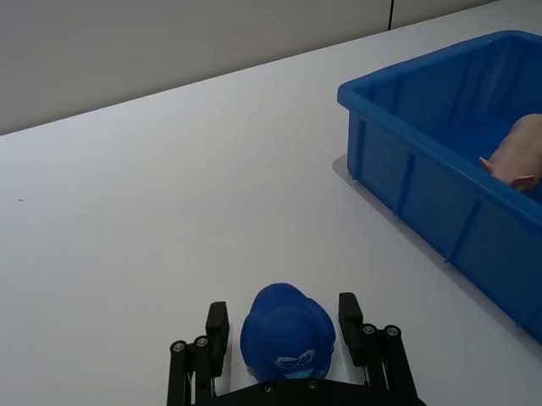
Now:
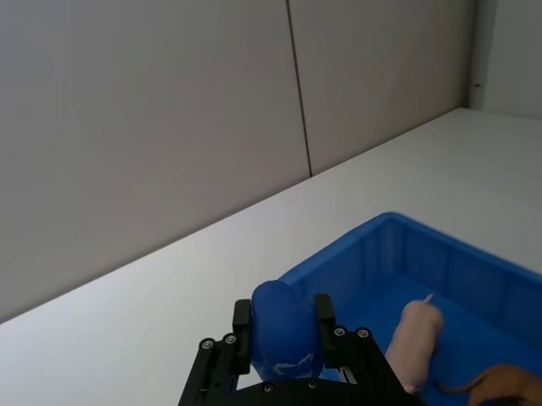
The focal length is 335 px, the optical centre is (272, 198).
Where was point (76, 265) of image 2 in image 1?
[130, 70]
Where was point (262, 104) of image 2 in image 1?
out of view
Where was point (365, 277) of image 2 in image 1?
[456, 109]
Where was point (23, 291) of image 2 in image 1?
[77, 86]
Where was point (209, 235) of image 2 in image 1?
[272, 66]
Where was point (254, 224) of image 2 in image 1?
[322, 62]
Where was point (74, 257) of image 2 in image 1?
[129, 61]
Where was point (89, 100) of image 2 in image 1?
out of view
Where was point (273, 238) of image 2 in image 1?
[344, 74]
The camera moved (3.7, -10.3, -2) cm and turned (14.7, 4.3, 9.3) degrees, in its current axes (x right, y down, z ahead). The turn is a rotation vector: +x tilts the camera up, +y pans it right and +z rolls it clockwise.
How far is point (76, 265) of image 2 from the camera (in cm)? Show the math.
In image 1: (130, 70)
Lens distortion: small
Without the rotation = (130, 70) rotated by (-14.7, -4.3, -9.3) degrees = (96, 184)
Parallax in y = 184 - 265 = -81 px
Pixels from centre = 184 - 198 = -14 px
Depth = (focal length * move down - pixels from centre * move ahead) / parallax = (335 * (-10.3) - (-14) * (-2)) / (-81) = (-3450.5 - 28) / (-81) = -3478.5 / (-81) = 42.9 cm
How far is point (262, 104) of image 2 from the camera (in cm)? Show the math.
In image 1: out of view, so can't triangulate
Depth by eye: about 48.9 cm
